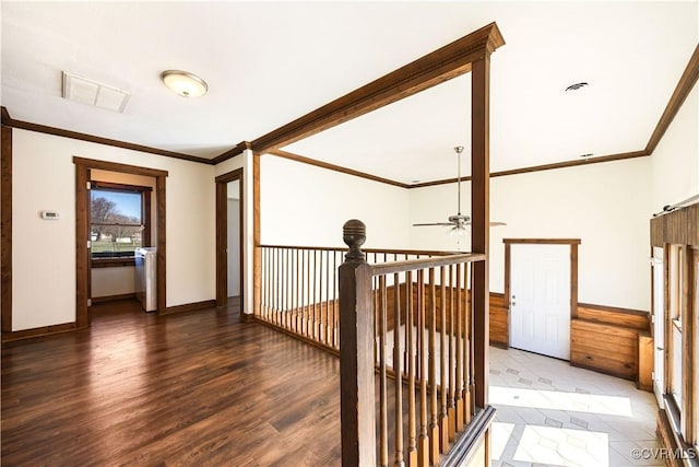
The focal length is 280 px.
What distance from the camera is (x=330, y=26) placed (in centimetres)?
170

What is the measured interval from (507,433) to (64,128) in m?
6.19

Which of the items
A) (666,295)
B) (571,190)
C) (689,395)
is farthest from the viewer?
(571,190)

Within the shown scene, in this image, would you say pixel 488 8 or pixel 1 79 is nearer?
pixel 488 8

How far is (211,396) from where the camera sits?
2.04 m

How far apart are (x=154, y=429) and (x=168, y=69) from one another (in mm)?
2448

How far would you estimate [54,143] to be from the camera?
338cm

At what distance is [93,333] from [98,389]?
1.77m

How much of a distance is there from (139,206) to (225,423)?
559cm

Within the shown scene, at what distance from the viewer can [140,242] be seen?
19.0 ft

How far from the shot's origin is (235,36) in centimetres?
178

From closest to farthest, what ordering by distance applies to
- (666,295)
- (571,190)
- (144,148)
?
(666,295) → (144,148) → (571,190)

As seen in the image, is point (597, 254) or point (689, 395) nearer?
point (689, 395)

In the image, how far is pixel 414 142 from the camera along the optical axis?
3.88 metres

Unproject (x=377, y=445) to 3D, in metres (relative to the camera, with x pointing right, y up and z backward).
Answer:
(0.16, -1.20, -1.61)

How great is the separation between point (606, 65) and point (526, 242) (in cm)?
373

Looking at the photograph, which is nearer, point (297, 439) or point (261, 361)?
point (297, 439)

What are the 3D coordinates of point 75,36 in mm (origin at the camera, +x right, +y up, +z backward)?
(-1717, 1234, -1778)

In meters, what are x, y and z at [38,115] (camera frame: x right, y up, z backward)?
(-3.25, 1.23, -2.97)

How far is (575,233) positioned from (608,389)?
7.67ft

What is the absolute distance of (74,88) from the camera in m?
2.35

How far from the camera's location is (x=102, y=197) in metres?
5.38

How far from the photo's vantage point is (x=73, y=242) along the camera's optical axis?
352 cm
